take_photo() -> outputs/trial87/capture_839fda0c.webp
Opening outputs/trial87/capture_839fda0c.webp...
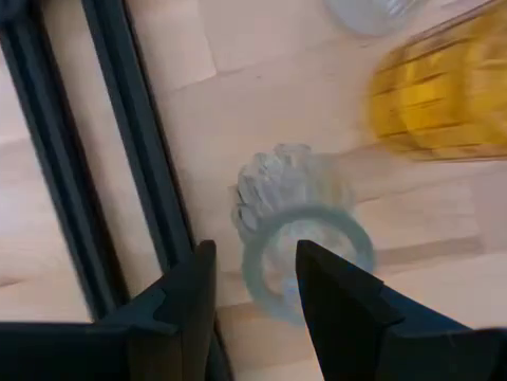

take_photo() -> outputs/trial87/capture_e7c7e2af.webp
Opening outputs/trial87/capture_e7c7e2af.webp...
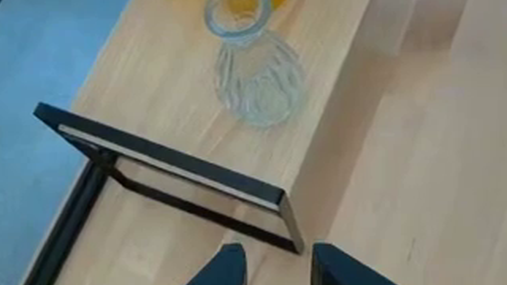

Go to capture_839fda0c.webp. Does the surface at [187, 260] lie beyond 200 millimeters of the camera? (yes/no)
no

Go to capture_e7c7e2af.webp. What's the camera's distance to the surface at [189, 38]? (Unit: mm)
The surface at [189, 38] appears at a camera distance of 420 millimeters.

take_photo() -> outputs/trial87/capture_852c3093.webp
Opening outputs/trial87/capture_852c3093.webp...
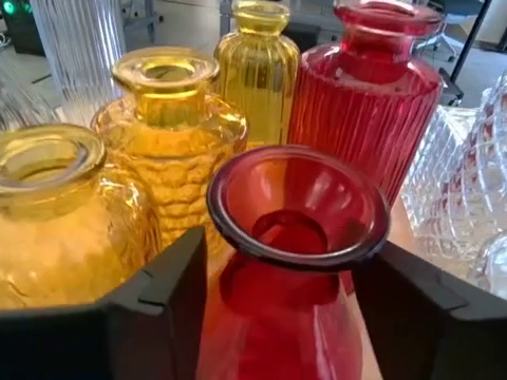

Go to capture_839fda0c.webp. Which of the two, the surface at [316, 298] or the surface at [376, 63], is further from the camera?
For the surface at [316, 298] versus the surface at [376, 63], the deeper object is the surface at [376, 63].

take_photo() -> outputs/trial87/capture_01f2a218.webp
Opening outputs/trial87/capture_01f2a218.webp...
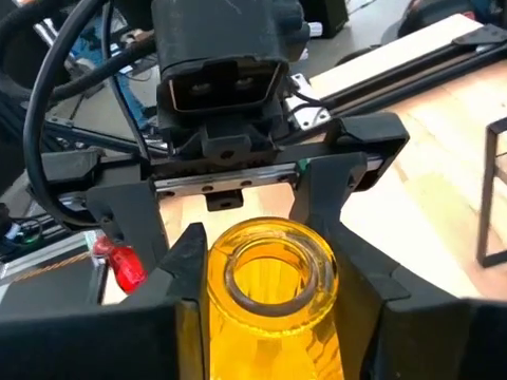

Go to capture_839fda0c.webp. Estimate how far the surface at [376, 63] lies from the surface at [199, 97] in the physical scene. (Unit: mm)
Going straight from the surface at [199, 97] to the surface at [376, 63] covers 102 millimeters.

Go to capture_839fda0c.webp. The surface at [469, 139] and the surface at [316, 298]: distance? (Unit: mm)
Measured point to point, the surface at [469, 139] and the surface at [316, 298] are 85 millimeters apart.

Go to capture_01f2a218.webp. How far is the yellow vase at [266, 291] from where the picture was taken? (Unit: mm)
The yellow vase at [266, 291] lies at roughly 89 millimeters from the camera.

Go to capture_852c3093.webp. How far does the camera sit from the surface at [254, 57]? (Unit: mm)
The distance from the camera to the surface at [254, 57] is 194 millimeters.

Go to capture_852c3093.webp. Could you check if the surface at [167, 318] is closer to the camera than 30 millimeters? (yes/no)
no

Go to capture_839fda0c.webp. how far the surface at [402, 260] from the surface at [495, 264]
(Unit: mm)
Measured in 3D, the distance from the surface at [402, 260] to the surface at [495, 264] is 51 millimeters.

